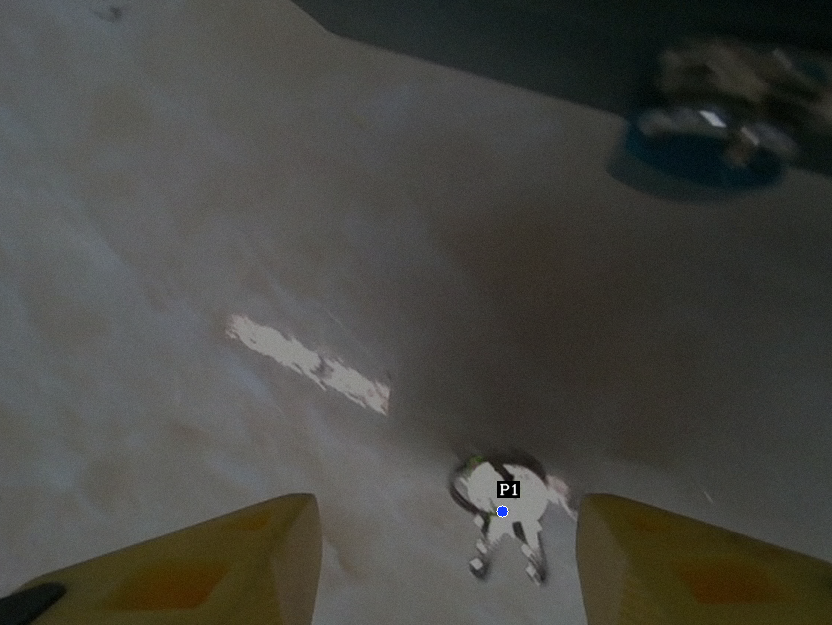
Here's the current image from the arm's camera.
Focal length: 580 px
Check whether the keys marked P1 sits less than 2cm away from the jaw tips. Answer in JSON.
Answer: {"answer": false}
